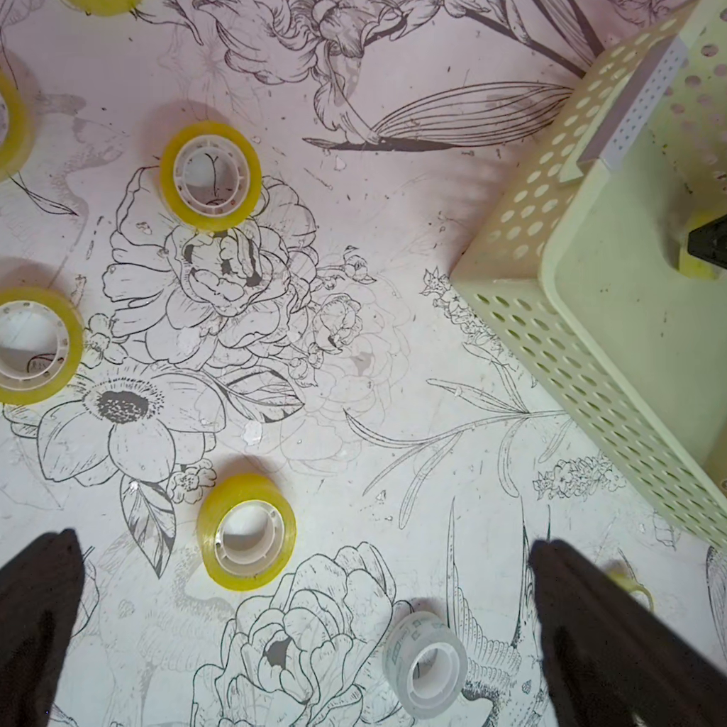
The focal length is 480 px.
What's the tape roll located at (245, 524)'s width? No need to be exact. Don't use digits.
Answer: forty-seven millimetres
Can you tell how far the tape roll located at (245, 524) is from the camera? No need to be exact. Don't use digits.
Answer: two hundred fifty millimetres
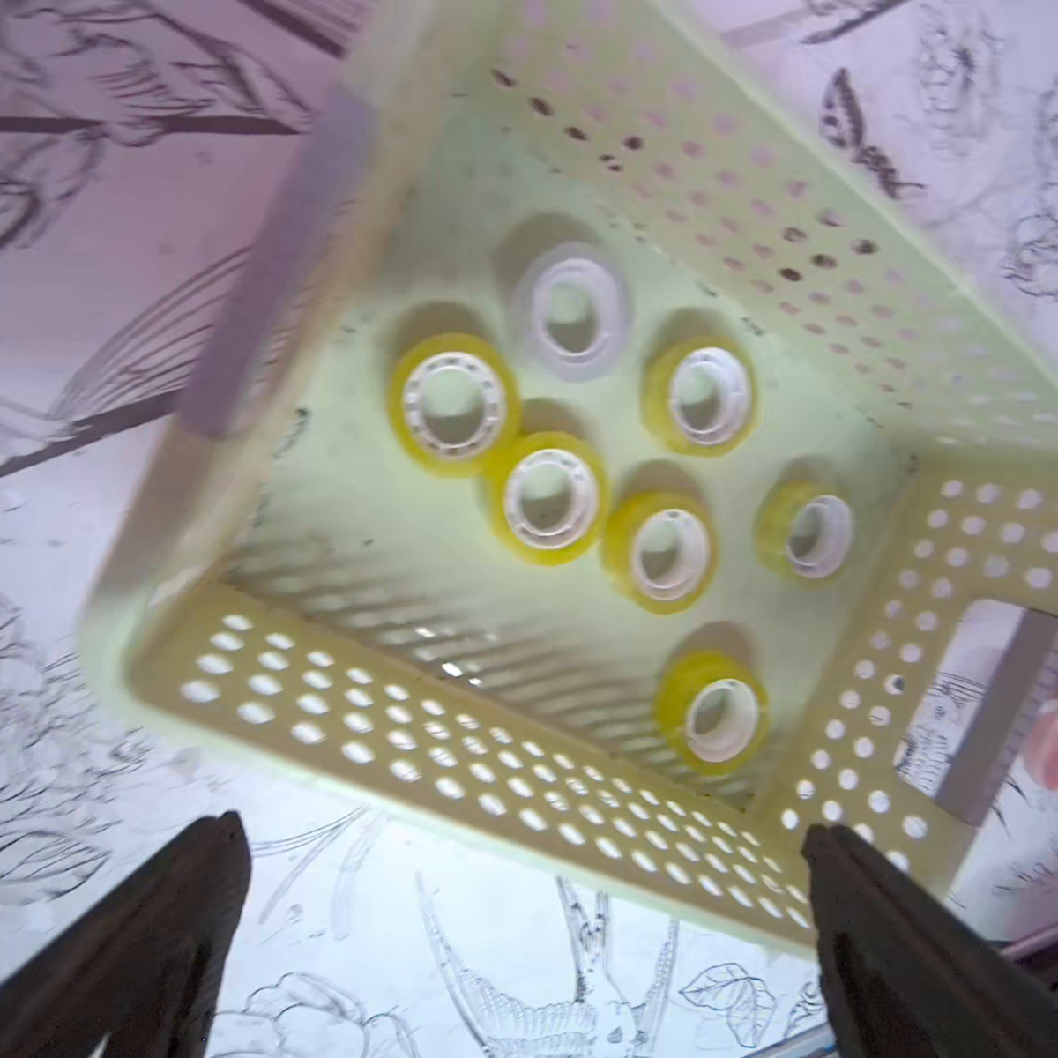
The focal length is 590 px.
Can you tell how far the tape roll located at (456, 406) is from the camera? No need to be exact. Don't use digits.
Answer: two hundred twenty-seven millimetres
